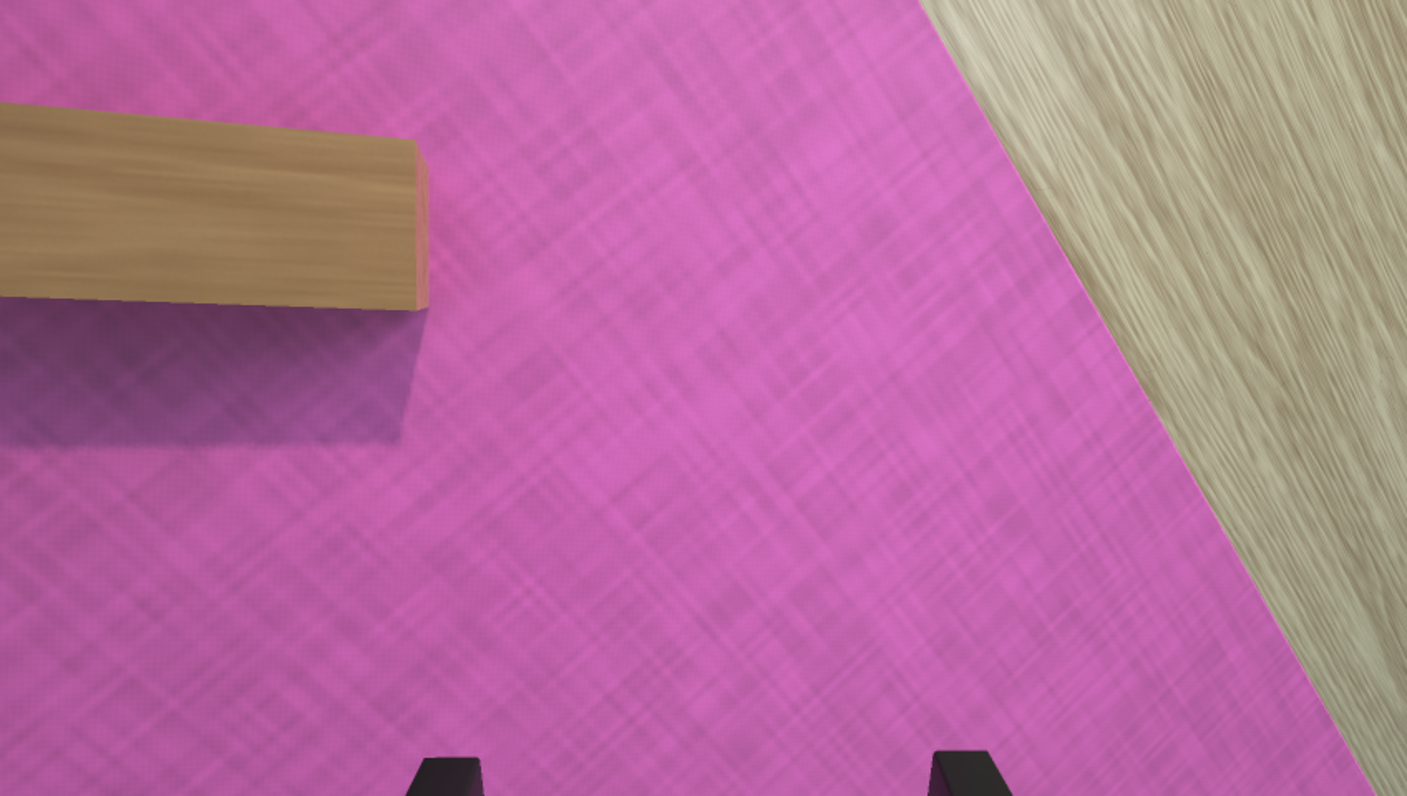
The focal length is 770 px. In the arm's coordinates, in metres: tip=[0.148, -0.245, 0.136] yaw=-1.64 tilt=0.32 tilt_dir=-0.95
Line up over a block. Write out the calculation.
Block: pixel (209, 213)
Going straight down, the gripper lands at: (617, 580)
Gap right in the image ≈ -0.080 m
Gap up in the image ≈ 0.093 m
Image right, in the arm's axes = (cos(yaw), sin(yaw)) = (cos(-1.64), sin(-1.64)) = (-0.069, -0.998)
Image up, in the arm's axes = (-sin(yaw), cos(yaw)) = (0.998, -0.069)
Move = gap right * image right + gap up * image up = -0.080 * (-0.069, -0.998) + 0.093 * (0.998, -0.069) = (0.098, 0.073) m
Goal = tip + move = (0.148, -0.245) + (0.098, 0.073) = (0.246, -0.172) m
Length of the move = sqrt(0.098^2 + 0.073^2) = 0.122 m
Already lined up (within 0.02 m)? 0.122 >= 0.02, so no
